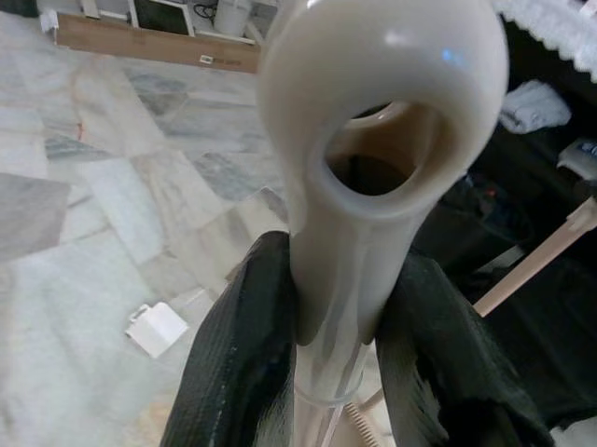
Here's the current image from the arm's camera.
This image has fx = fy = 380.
Operator: What distance separates point (x=577, y=168) from the camera?
Robot: 110.5 cm
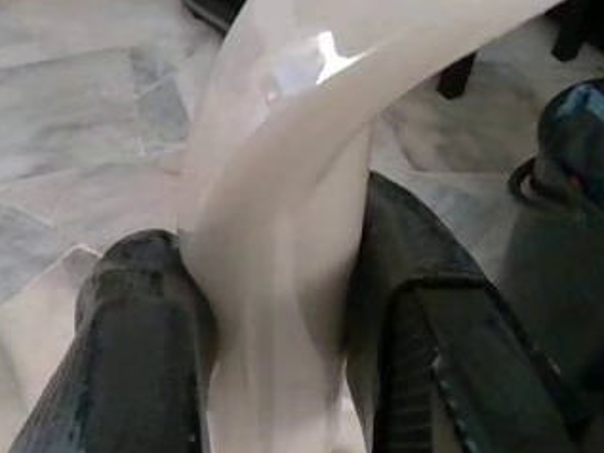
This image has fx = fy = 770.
Operator: What distance separates point (x=136, y=172) from the camera?
Robot: 120.6 cm
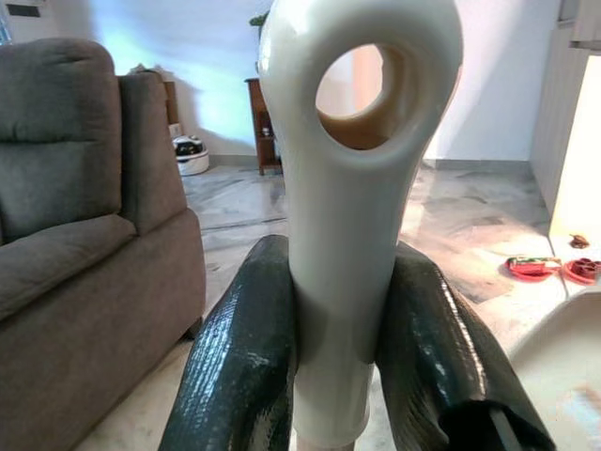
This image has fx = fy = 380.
Operator: What distance separates point (x=562, y=262) from the camera?
Robot: 146.0 cm
